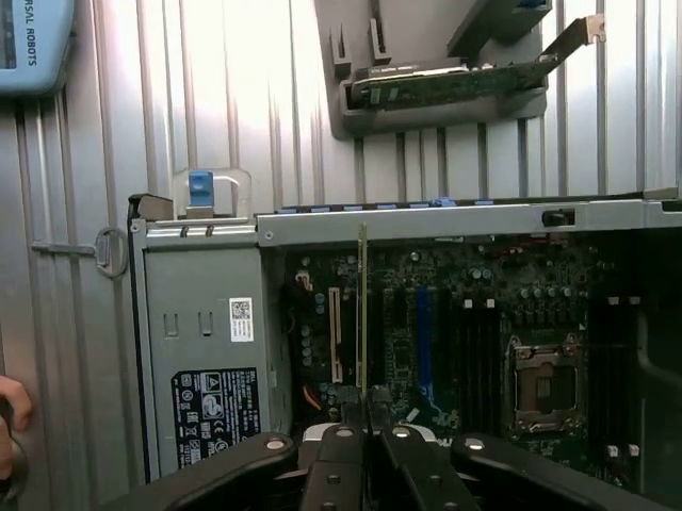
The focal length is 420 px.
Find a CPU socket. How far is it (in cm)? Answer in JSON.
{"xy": [546, 399], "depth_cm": 39.8}
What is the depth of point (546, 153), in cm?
40.8
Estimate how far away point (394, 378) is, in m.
0.397
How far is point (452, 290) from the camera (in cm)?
39.3
